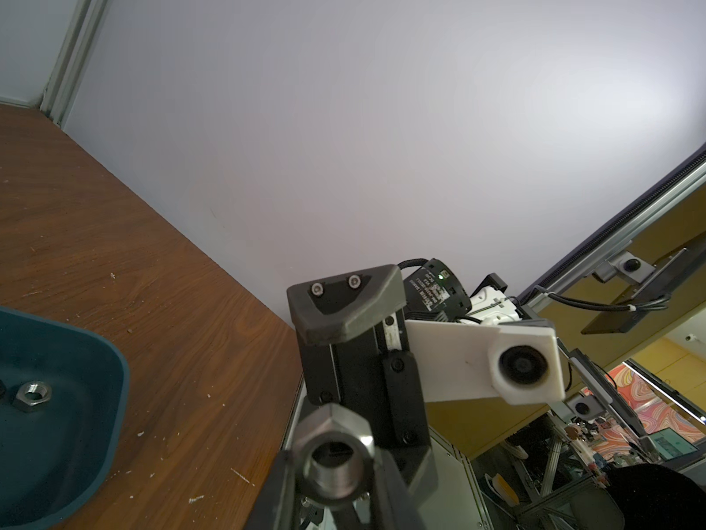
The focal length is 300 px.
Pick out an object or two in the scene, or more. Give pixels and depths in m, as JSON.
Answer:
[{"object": "silver nut", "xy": [333, 459], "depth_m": 0.086}]

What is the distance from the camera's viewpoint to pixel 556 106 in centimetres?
56.3

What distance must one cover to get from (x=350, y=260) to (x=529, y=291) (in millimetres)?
370

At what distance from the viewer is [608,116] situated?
0.563 m

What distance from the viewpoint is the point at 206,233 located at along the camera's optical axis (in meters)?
0.649

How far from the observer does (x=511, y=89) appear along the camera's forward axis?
0.560 meters

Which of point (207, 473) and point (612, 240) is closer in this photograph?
point (207, 473)

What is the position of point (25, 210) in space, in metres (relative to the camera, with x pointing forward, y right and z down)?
(0.394, -0.465, -0.073)

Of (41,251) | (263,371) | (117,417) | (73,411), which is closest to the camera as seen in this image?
(117,417)

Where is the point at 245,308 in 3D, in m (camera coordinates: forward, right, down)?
(0.601, -0.225, 0.087)

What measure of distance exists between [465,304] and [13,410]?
1.345 feet

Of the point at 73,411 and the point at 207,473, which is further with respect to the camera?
the point at 207,473

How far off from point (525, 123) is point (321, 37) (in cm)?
39.1

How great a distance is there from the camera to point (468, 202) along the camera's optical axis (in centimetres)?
61.3

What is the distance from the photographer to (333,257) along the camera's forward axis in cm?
65.4

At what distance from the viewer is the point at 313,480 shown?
0.272 feet

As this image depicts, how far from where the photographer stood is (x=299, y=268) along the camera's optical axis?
0.663 meters

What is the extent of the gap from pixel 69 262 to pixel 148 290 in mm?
101
